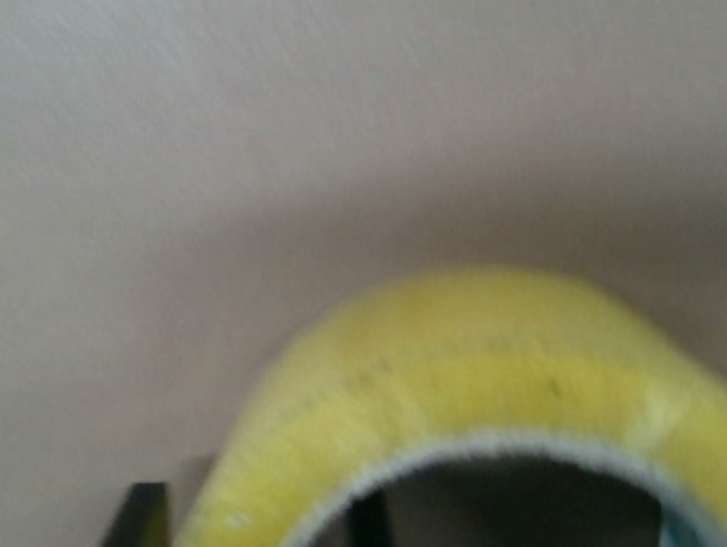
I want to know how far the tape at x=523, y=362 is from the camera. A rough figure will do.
From the viewpoint of this photo, the tape at x=523, y=362 is 12 centimeters away.
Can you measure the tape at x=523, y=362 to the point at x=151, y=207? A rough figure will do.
A string stretched from the tape at x=523, y=362 to the point at x=151, y=207 would measure 9 centimeters.
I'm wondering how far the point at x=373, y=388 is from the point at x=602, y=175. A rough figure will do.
A straight line from the point at x=602, y=175 to the point at x=373, y=388 would be 7 centimeters long.
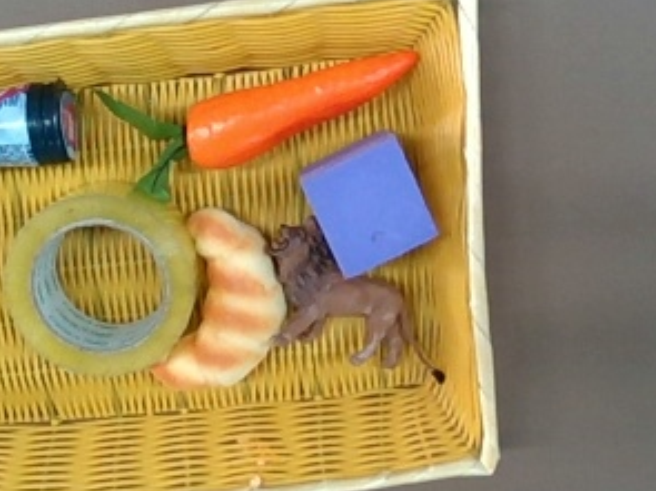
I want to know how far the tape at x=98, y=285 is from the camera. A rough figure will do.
From the viewpoint of this photo, the tape at x=98, y=285 is 55 centimeters away.
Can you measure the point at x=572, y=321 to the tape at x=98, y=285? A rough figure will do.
A string stretched from the point at x=572, y=321 to the tape at x=98, y=285 would measure 31 centimeters.
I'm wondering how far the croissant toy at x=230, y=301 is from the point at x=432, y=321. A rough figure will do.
A straight line from the point at x=432, y=321 to the croissant toy at x=230, y=301 would be 13 centimeters long.
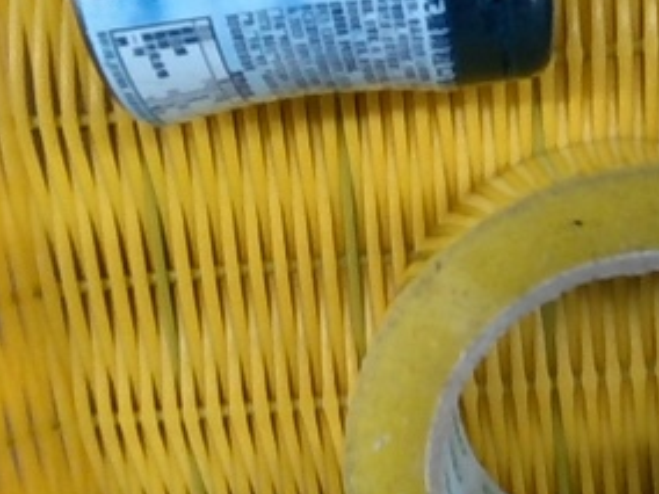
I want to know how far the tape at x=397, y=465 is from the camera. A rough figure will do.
From the viewpoint of this photo, the tape at x=397, y=465 is 16 centimeters away.
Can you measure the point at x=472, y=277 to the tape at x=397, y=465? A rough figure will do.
A string stretched from the point at x=472, y=277 to the tape at x=397, y=465 would measure 4 centimeters.
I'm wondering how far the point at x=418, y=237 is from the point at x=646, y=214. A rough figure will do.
A straight line from the point at x=646, y=214 to the point at x=418, y=237 would be 7 centimeters long.
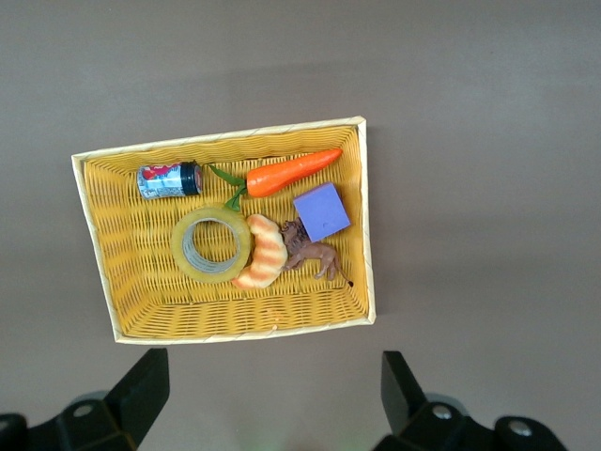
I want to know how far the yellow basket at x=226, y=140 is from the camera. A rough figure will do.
From the viewpoint of this photo, the yellow basket at x=226, y=140 is 47 centimeters away.
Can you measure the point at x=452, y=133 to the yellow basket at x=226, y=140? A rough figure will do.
A string stretched from the point at x=452, y=133 to the yellow basket at x=226, y=140 would measure 33 centimeters.
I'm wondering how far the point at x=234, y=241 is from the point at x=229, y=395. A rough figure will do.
A straight line from the point at x=229, y=395 to the point at x=234, y=241 would be 27 centimeters long.
